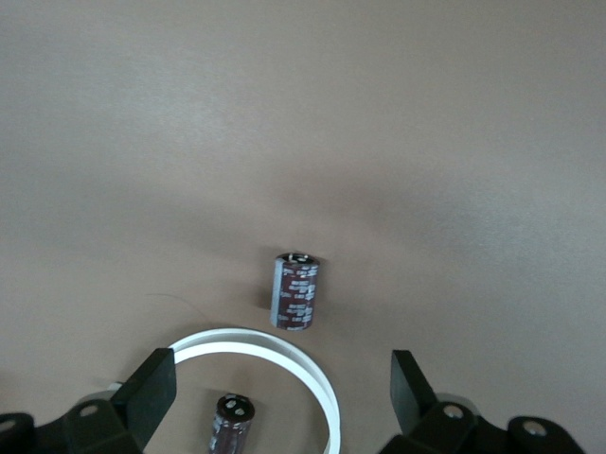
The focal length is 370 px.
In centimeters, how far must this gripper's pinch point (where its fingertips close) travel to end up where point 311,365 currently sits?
11.9

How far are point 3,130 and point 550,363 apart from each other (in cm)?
43.0

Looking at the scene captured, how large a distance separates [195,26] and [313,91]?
0.086m

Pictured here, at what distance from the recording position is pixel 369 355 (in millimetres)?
280

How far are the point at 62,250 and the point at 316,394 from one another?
210mm

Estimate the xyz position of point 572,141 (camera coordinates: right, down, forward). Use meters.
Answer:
(0.182, -0.061, 0.248)

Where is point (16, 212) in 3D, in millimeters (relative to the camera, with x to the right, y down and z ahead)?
(-205, -13, 257)

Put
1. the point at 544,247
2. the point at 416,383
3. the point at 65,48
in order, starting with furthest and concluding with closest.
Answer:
the point at 544,247, the point at 65,48, the point at 416,383

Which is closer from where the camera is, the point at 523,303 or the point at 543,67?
the point at 543,67

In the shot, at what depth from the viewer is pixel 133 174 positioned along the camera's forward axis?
25.2cm

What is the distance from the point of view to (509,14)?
233 mm

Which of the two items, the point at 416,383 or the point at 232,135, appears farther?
the point at 232,135

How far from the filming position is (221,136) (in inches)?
9.74

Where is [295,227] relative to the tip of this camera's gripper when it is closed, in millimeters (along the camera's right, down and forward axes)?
(3, -65, 96)

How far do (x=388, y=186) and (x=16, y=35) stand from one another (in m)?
0.261

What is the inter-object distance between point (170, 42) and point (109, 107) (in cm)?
6.0

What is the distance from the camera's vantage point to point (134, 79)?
24.0 centimetres

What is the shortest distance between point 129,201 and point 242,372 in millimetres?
152

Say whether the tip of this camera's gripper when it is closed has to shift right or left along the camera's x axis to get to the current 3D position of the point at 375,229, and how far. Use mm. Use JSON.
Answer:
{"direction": "right", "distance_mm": 59}

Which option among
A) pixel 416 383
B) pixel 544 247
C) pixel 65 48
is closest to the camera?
pixel 416 383

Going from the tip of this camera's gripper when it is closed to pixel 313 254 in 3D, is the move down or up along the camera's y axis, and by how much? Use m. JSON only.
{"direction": "up", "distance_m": 0.045}

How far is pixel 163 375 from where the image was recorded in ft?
0.457

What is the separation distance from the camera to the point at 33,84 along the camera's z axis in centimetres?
24.0

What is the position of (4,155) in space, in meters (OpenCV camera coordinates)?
(-0.207, -0.052, 0.249)

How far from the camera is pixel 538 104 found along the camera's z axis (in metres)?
0.243

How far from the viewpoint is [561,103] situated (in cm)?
24.3

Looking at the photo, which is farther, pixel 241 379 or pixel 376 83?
pixel 241 379
